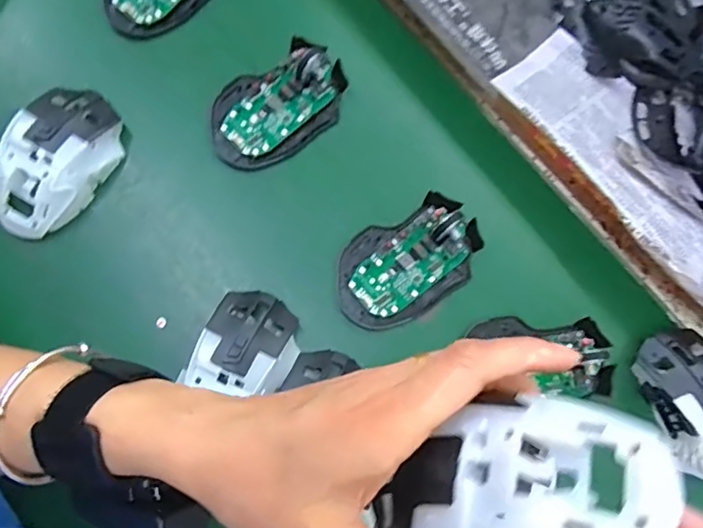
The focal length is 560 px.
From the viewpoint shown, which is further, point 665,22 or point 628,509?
point 665,22

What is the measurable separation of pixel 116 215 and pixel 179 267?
6.6 centimetres

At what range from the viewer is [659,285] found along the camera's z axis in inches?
17.43

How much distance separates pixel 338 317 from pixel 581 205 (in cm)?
21.2

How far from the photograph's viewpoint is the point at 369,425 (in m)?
0.187

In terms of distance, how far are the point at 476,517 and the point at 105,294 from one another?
32.9 centimetres

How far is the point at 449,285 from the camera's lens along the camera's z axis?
1.390 ft

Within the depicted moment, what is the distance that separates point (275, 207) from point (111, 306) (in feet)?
0.465

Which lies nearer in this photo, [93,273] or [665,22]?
[93,273]

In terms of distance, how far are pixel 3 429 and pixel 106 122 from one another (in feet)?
0.857

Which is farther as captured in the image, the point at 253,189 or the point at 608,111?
the point at 608,111

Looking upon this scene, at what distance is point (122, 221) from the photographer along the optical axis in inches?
16.63

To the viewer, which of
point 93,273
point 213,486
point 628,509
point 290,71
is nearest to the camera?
point 628,509

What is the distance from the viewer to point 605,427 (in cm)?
18.1

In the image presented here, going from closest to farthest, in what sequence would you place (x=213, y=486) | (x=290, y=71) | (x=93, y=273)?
1. (x=213, y=486)
2. (x=93, y=273)
3. (x=290, y=71)

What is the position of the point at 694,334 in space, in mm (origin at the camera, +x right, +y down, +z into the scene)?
(250, 54, 418)

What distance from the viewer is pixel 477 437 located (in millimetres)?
191

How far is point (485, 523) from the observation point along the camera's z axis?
172 millimetres

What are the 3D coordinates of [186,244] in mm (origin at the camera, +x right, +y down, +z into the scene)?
(-124, -12, 418)

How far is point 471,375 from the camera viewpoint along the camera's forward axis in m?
0.191

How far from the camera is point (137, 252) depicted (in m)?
0.414

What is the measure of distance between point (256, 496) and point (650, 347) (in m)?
0.335

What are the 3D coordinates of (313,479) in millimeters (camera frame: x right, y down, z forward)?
(-13, 74, 183)
